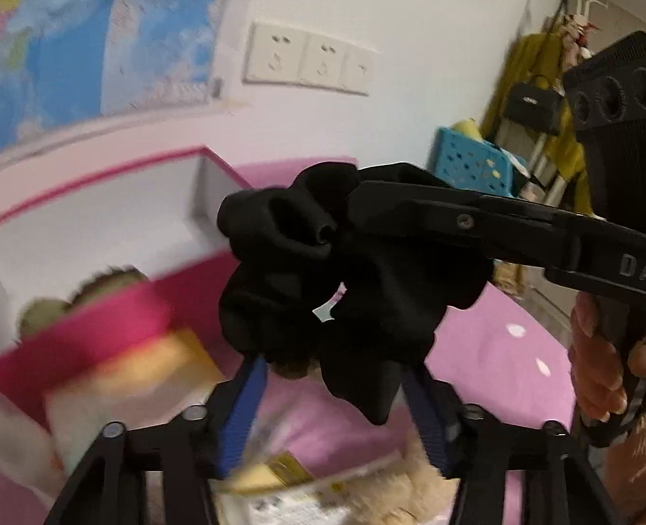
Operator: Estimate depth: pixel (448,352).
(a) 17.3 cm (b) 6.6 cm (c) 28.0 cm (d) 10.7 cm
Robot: c
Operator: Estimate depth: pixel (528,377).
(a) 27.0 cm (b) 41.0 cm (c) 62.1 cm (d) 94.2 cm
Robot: a
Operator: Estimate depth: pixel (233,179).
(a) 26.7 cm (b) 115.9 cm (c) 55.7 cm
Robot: a
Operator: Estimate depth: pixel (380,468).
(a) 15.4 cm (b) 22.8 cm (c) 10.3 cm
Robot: a
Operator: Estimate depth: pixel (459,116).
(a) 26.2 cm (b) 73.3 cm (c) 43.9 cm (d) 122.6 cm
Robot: b
